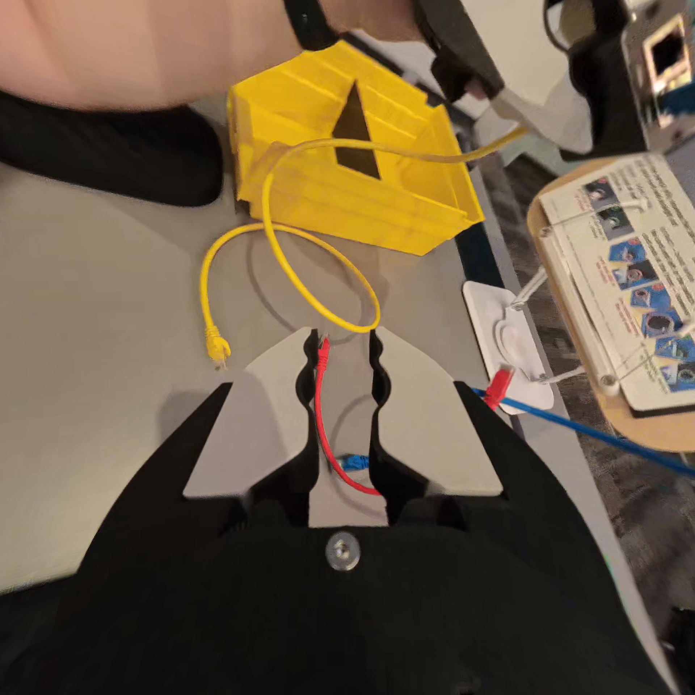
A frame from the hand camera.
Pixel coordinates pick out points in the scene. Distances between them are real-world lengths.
I'm wondering how far point (67,85) is from point (7,590). Don't use digits.

three hundred thirty-eight millimetres

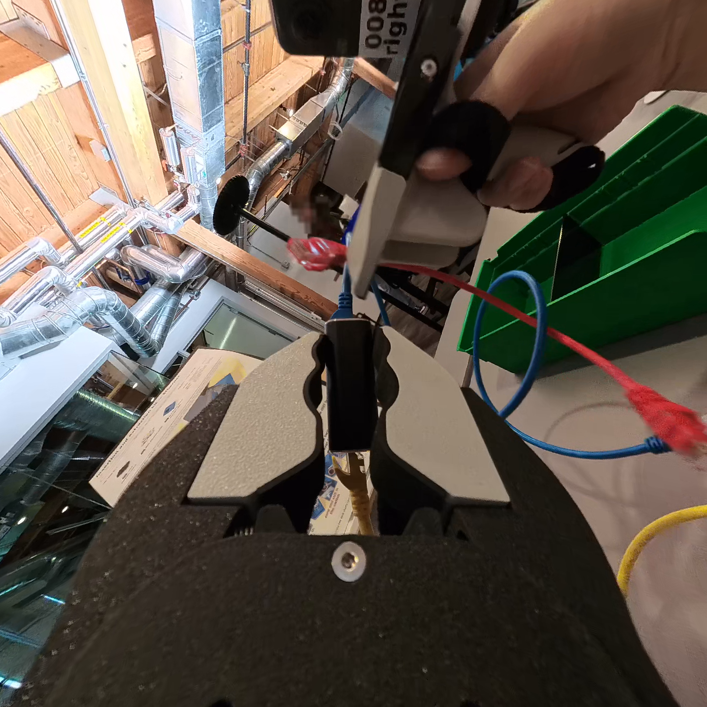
I'm wondering how far point (111,401) is from point (37,115). Don't use digits.

three thousand three hundred ninety-one millimetres

